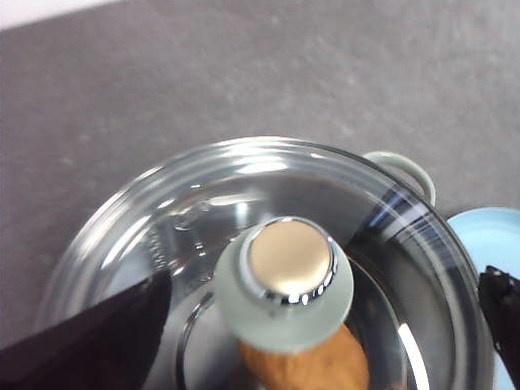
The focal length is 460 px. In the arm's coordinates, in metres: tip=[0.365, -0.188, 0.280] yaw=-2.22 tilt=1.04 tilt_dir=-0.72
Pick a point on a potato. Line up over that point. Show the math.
Potato: pixel (312, 381)
Where the gripper would land: below the picture
Error right in the picture ~ 0.011 m
Error up in the picture ~ 0.021 m
Picture right, in the arm's axes = (cos(yaw), sin(yaw)) = (cos(-2.22), sin(-2.22)) = (-0.605, -0.797)
Picture up, in the arm's axes = (-sin(yaw), cos(yaw)) = (0.797, -0.605)
Move = error right * picture right + error up * picture up = 0.011 * (-0.605, -0.797) + 0.021 * (0.797, -0.605) = (0.010, -0.021) m
Target = tip + move = (0.365, -0.188) + (0.010, -0.021) = (0.375, -0.209) m
Length of the move = sqrt(0.010**2 + (-0.021)**2) = 0.023 m
Lined up before the move (within 0.02 m)? 0.023 >= 0.02, so no
